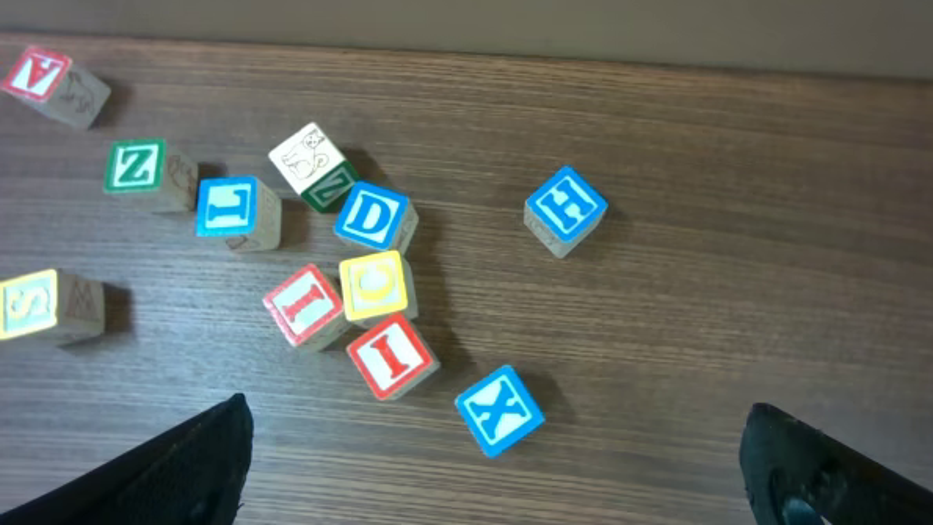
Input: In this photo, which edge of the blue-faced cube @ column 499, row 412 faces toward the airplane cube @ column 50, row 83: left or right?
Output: Left.
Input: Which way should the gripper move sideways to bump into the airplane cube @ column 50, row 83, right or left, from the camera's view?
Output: Left.
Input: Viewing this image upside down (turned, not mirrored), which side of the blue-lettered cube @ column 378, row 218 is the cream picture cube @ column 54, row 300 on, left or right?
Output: Right.
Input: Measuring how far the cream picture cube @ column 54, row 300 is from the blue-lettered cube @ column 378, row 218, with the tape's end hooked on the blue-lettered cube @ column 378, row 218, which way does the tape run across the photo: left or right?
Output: Left.
